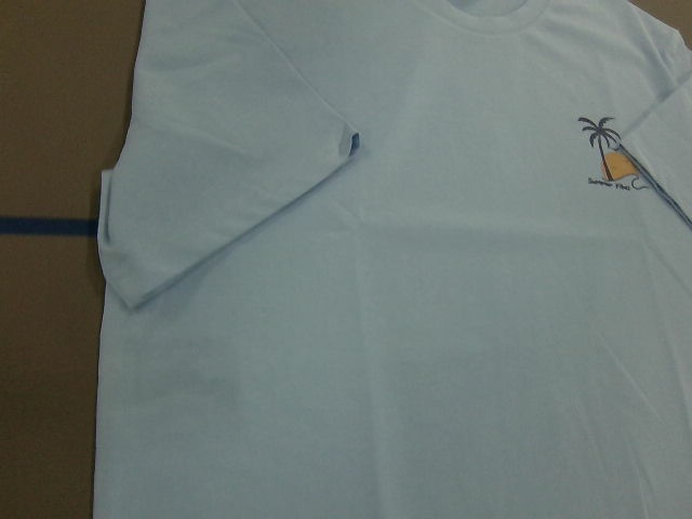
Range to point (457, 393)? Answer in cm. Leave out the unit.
29.9
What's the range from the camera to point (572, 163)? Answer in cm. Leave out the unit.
39.1
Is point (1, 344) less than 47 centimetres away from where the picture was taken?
Yes.
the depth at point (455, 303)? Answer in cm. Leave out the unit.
31.8
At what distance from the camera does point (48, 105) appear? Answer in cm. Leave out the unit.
28.1
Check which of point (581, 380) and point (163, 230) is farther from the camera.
point (581, 380)
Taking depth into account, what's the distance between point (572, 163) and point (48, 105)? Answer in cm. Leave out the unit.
36.1
